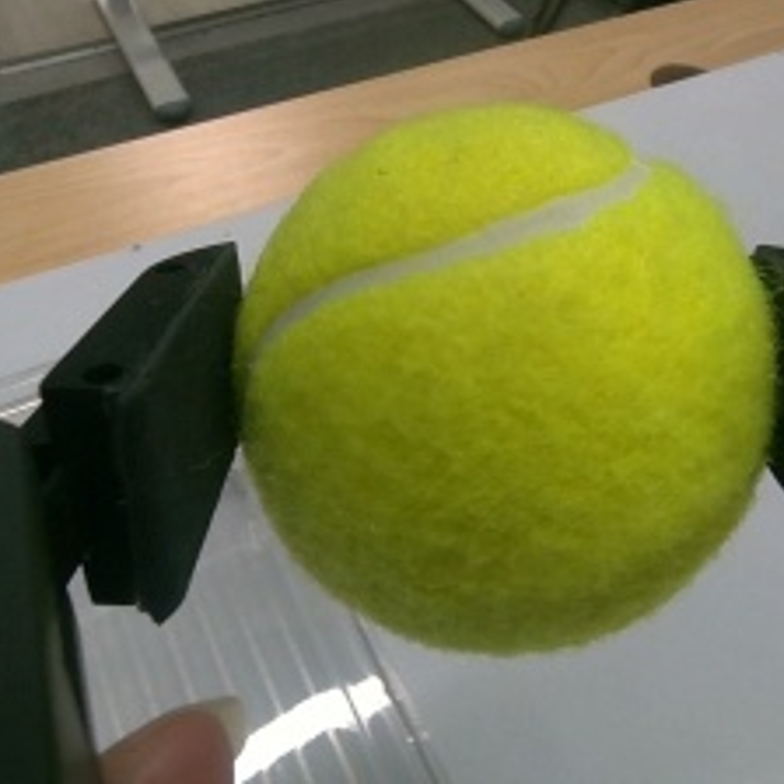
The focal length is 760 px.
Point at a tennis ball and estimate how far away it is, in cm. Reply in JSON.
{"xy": [502, 369], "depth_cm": 7.5}
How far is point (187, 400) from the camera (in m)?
0.087
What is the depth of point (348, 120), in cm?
43.0
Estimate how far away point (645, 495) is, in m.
0.080
